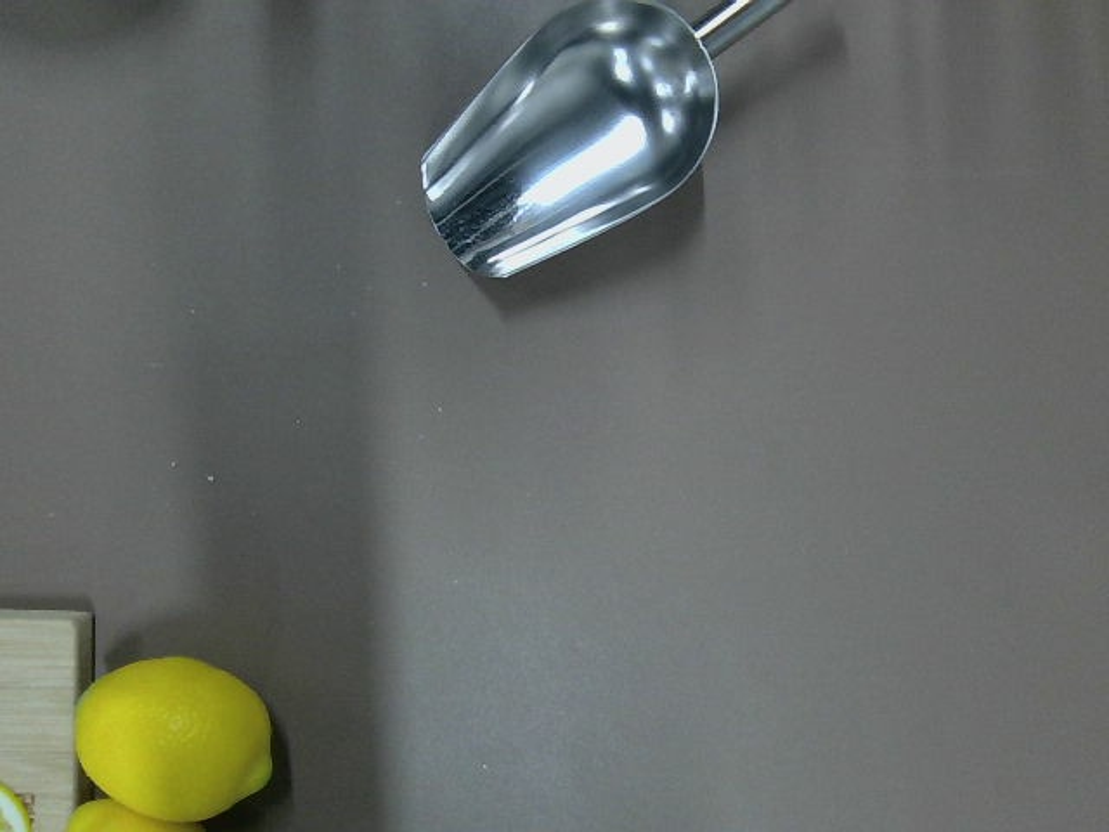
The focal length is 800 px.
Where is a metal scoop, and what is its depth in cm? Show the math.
Position in the image: (572, 146)
Opposite edges: (534, 33), (676, 190)
Size in the image = sqrt((676 - 534)^2 + (190 - 33)^2) = 212 px
Physical size: about 9.7 cm
Depth = focal length * physical size / size in the image = 800 * 9.7 / 212 = 36.6 cm
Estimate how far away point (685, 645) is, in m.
0.407
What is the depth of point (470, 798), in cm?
40.4
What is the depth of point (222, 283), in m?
0.399
